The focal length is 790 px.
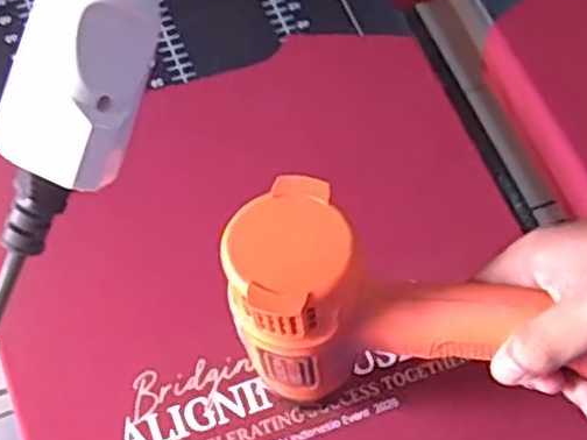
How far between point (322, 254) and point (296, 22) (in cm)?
41.0

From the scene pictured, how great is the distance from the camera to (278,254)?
13.57 inches

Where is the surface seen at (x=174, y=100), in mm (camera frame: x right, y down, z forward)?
(-100, -97, 652)

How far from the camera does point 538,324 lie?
13.27 inches

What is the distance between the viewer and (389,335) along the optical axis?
382 millimetres

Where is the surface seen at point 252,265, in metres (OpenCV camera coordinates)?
(-0.019, 0.021, 0.343)

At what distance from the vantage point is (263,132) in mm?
647

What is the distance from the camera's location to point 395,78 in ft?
2.22

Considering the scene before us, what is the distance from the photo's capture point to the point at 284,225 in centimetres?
35.2

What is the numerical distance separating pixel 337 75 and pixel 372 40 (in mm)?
53

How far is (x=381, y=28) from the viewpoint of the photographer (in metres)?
0.72

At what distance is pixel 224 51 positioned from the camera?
0.67 meters

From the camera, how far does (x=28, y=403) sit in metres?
0.52

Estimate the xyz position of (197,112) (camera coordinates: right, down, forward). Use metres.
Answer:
(-0.080, -0.087, 0.647)
